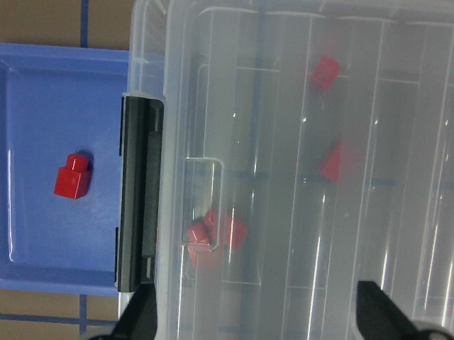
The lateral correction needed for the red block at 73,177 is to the left.
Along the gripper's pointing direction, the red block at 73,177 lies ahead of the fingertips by 27.7 cm.
